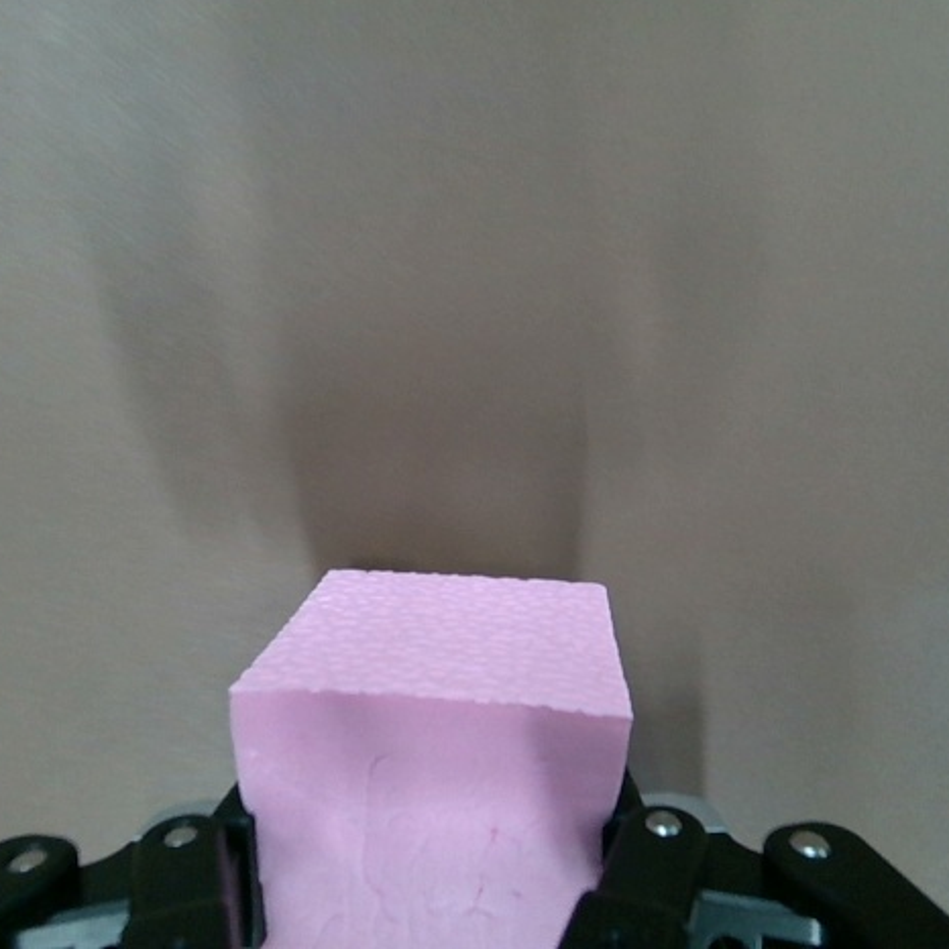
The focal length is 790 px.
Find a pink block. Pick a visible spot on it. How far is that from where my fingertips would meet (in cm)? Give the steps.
Where the fingertips would meet: at (443, 750), depth ≈ 16.4 cm
Pink block: at (434, 723), depth ≈ 11.3 cm
Ahead = object depth − fingertip depth = 11.3 − 16.4 = -5.1 cm
Right of the fingertips ≈ 0.2 cm
Down from the fingertips ≈ -2.2 cm
Straight-line distance = √(ahead² + right² + down²) = √((-5.1)² + 0.2² + (-2.2)²) = 5.6 cm
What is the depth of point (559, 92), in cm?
17.1
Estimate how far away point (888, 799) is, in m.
0.23
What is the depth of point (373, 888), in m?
0.12
